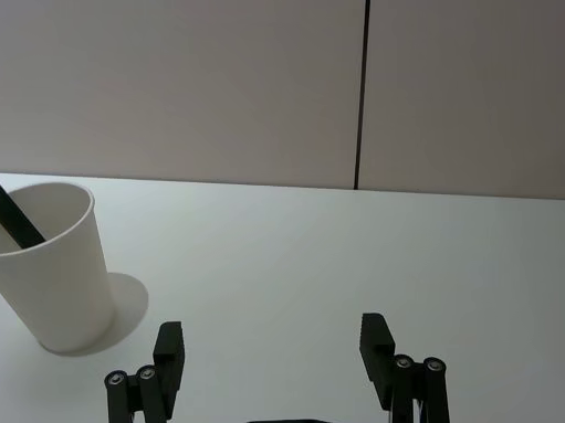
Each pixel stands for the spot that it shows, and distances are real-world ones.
Euclidean distance the spot at (167,386) to the spot at (239,12) ... 36cm
Euclidean the spot at (555,286)–the spot at (202,103) ... 38cm
true distance the spot at (213,263) to the spot at (406,369) ... 29cm
